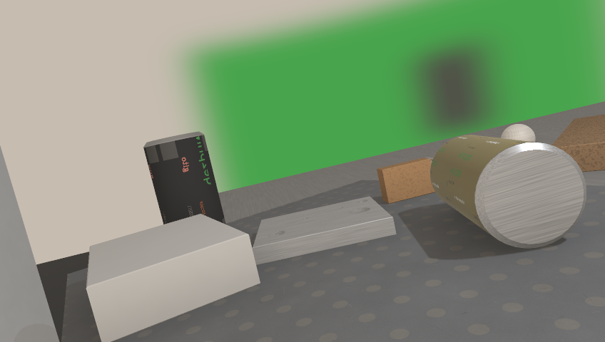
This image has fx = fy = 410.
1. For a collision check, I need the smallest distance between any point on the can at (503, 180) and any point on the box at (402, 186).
0.080 m.
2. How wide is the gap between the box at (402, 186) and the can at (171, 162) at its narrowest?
0.181 m.
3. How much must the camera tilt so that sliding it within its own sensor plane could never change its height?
84°.
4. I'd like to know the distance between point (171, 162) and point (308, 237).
0.177 m.
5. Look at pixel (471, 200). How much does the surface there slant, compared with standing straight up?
5°.
